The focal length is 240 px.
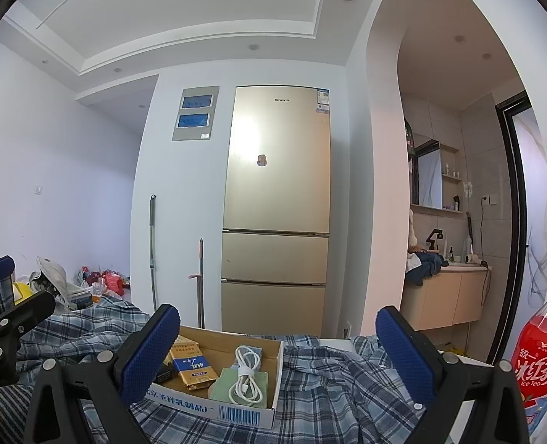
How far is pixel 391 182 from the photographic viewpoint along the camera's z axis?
1.197 m

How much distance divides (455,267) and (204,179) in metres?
1.845

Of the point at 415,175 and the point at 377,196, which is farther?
the point at 415,175

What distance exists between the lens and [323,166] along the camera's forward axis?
1.138 meters

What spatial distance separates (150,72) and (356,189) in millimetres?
2204

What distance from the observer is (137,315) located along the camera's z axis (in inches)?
18.01

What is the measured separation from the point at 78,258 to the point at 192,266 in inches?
78.68

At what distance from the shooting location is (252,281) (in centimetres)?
111.8

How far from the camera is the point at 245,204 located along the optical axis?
3.727 feet

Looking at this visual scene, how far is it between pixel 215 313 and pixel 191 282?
0.957 ft

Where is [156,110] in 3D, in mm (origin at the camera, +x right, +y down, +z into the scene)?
(-1017, -999, 1708)

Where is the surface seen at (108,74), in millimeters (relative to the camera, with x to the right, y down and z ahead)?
(-1704, -1579, 1612)

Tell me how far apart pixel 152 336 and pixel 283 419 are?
257mm

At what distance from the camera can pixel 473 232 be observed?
1.486 metres

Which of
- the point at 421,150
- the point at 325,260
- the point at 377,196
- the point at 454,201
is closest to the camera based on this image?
the point at 325,260

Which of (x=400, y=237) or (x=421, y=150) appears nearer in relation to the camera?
(x=400, y=237)

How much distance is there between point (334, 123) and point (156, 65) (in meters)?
1.751

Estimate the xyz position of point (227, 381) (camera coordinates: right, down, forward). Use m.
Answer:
(-0.063, 0.215, 0.261)

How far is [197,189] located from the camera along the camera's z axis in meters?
1.669

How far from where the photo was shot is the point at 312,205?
3.702 ft

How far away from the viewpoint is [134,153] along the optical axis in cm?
322.1

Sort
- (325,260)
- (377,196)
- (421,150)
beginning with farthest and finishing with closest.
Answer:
1. (421,150)
2. (377,196)
3. (325,260)

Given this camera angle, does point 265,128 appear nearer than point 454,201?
Yes
